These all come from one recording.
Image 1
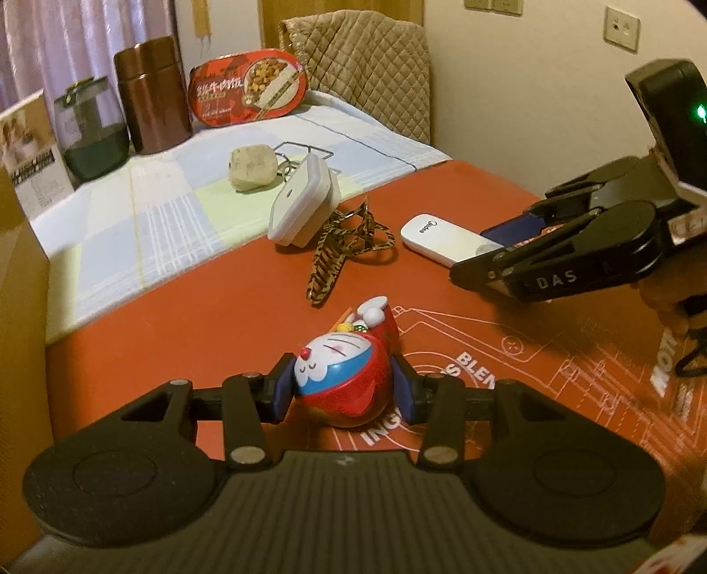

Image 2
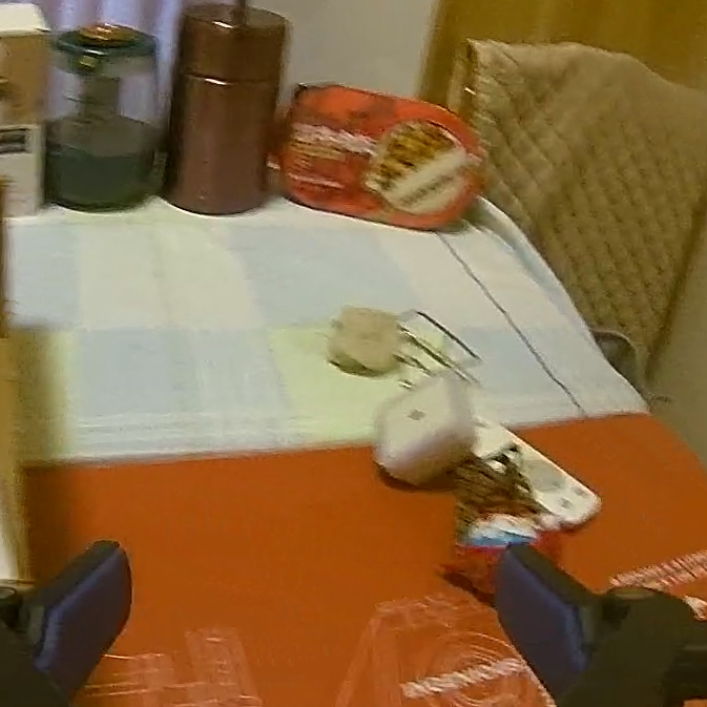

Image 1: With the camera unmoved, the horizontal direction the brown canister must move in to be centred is right.
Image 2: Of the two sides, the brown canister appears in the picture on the left.
